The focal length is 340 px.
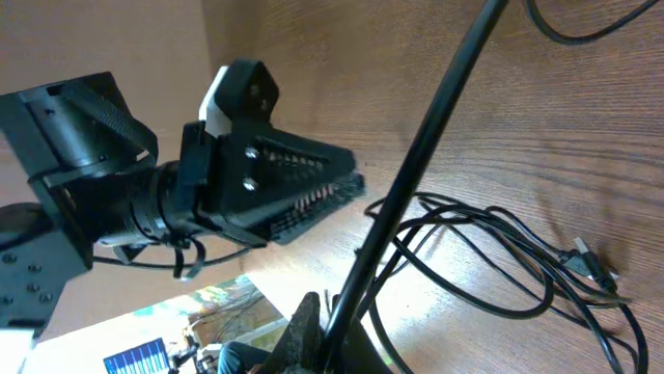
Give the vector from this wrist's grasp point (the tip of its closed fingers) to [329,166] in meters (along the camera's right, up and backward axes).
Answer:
(0.000, 0.046, -0.112)

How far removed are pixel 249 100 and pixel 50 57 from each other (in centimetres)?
66.0

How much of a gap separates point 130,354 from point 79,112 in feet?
8.131

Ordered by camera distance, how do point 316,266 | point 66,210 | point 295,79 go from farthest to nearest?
point 316,266
point 295,79
point 66,210

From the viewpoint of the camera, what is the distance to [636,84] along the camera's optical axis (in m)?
0.184

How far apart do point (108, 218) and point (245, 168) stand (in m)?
0.113

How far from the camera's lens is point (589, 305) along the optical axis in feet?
0.736

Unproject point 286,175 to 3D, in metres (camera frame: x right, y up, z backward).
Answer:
(-0.026, 0.007, -0.206)

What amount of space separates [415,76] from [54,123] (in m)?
0.276

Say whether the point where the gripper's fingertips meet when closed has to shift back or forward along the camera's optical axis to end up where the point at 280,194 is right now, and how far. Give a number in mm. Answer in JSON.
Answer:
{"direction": "forward", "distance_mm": 107}

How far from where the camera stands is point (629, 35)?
0.183 metres

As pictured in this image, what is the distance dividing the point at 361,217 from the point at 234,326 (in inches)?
87.71

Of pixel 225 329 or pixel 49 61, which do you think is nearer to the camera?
pixel 49 61

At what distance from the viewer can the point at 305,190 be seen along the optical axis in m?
0.203

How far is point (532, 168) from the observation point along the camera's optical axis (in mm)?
239

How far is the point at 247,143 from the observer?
0.686 ft

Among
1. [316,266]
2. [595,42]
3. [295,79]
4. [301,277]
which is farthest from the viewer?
[301,277]

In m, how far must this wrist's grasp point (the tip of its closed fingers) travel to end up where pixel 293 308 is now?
0.619

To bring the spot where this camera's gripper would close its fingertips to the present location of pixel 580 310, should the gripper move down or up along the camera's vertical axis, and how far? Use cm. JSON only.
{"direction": "down", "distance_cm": 4.8}

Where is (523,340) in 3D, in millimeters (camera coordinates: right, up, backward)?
(158, -126, -271)

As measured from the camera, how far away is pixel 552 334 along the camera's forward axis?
0.250 m

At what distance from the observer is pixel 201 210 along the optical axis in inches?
8.06

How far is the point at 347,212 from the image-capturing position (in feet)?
1.468

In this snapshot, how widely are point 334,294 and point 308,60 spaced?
34.5 cm

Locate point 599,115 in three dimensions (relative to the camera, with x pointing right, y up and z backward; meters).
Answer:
(0.163, 0.042, -0.201)

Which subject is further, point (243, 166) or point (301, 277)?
point (301, 277)

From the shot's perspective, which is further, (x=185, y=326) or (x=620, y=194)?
(x=185, y=326)
